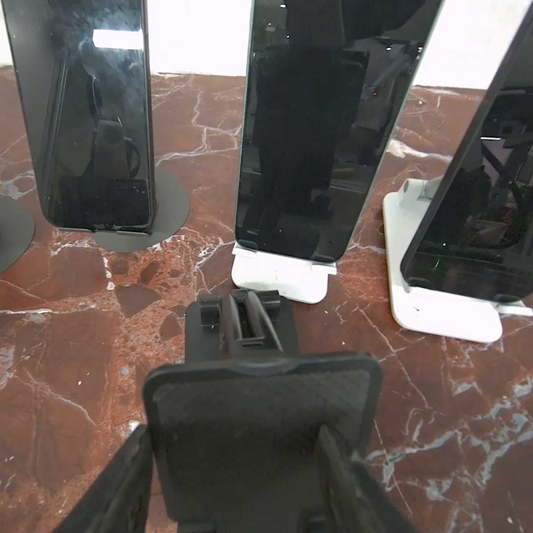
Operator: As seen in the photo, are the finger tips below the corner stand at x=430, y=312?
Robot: yes
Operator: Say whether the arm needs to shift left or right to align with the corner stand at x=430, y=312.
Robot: right
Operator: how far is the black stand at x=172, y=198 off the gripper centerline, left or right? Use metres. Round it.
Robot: left by 0.05
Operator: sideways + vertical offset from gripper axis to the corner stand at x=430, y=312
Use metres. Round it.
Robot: right by 0.13, down by 0.02
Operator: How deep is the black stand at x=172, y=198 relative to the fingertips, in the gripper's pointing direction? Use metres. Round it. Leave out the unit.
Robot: 0.19
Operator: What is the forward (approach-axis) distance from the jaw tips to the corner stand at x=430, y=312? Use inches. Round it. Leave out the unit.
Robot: 4
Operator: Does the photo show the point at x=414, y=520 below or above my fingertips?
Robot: below
